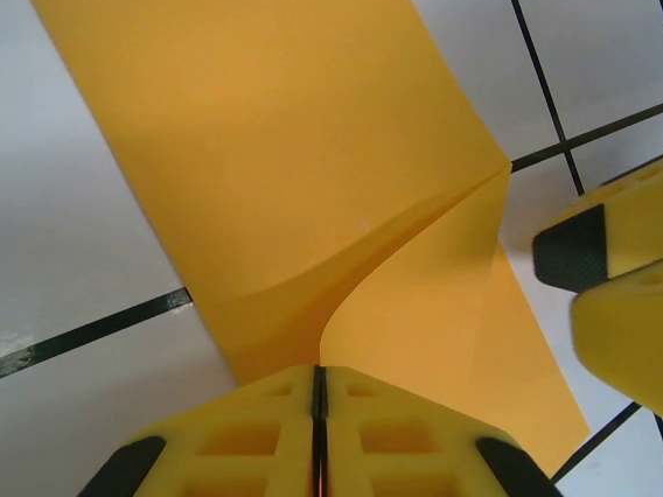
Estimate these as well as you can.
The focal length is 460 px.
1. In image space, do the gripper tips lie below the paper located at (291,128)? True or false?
True.
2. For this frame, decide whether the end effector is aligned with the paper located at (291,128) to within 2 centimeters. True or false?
False.
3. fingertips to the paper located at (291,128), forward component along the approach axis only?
5.5 centimeters in the pointing direction.
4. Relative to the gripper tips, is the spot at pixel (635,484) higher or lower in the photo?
In the photo, the spot at pixel (635,484) appears lower than the gripper tips.
